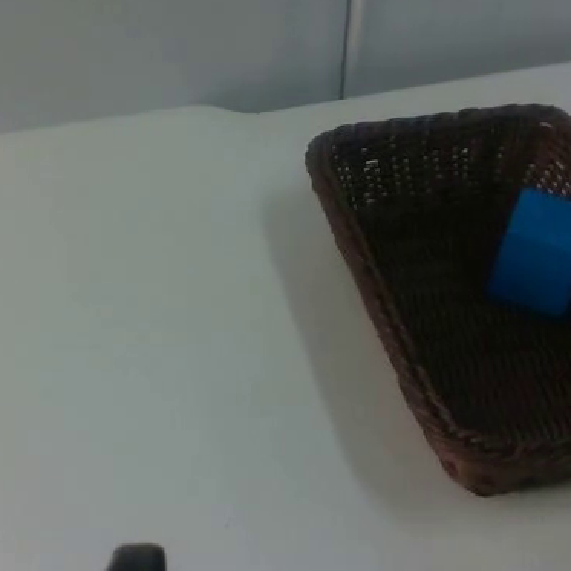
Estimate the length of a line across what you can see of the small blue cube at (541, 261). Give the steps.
True size ≈ 6.7 cm
Endpoints: (527, 306), (563, 200)
Size in the image = √((563 − 527)² + (306 − 200)²) = 112 px
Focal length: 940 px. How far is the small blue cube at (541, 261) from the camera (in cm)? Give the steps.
Depth = focal length × true size / size in the image = 940 × 6.7 / 112 = 56.2 cm
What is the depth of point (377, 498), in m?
0.507
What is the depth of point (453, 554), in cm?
48.2
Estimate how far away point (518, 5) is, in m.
0.806
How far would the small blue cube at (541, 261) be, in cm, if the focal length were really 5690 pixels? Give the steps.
Depth = focal length × true size / size in the image = 5690 × 6.7 / 112 = 340.4 cm
